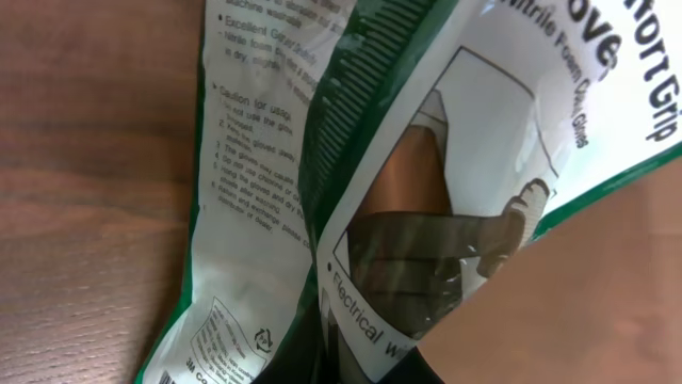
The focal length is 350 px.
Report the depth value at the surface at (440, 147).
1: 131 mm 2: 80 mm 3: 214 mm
2: 80 mm
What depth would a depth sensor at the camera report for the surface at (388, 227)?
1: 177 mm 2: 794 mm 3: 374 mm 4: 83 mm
4: 83 mm
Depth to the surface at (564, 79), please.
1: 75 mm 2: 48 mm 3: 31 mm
1: 75 mm
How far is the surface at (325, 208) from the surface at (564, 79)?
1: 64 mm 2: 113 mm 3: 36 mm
1: 64 mm
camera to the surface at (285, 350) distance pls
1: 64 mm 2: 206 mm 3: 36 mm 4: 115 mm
1: 64 mm
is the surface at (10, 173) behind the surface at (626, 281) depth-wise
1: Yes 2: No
2: No
